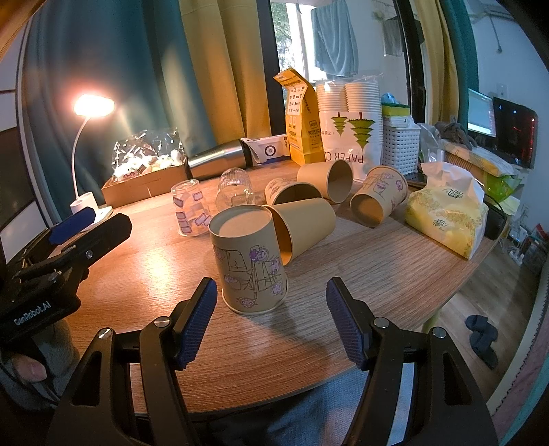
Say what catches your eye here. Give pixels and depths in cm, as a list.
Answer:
- printed paper cup (249, 262): 16.2 cm

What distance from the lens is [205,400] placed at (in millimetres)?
115

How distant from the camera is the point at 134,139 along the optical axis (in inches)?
18.92

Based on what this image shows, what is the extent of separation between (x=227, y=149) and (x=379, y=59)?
1.61 m

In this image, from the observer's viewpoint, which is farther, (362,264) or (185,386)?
(362,264)

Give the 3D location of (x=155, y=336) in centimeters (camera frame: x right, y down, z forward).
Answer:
(-4.4, 4.2, 6.4)

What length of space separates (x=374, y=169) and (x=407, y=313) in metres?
0.23

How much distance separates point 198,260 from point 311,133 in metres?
0.39

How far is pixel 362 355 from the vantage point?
0.06 meters

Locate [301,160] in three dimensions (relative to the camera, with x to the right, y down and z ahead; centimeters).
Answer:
(7.8, -16.7, 51.7)

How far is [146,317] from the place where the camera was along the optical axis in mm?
185

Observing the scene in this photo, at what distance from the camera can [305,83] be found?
0.40 metres

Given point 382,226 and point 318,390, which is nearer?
point 318,390

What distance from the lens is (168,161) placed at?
519 millimetres

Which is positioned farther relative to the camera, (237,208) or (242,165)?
(242,165)

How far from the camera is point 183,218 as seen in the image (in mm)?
306

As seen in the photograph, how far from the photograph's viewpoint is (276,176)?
499 mm

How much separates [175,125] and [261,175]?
0.994ft
